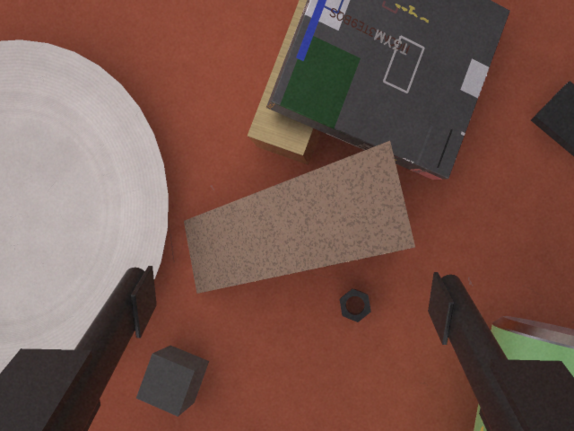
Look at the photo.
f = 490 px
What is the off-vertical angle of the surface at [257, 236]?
56°
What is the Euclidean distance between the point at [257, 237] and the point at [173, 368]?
85 mm
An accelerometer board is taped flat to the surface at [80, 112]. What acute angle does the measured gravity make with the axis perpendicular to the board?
13°
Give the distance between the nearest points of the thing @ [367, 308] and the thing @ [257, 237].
15 mm
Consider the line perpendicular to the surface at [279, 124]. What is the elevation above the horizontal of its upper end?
90°
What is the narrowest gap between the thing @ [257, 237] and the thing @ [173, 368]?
34 mm
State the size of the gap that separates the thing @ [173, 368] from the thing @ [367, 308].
83 mm
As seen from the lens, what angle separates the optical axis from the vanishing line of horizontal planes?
80°
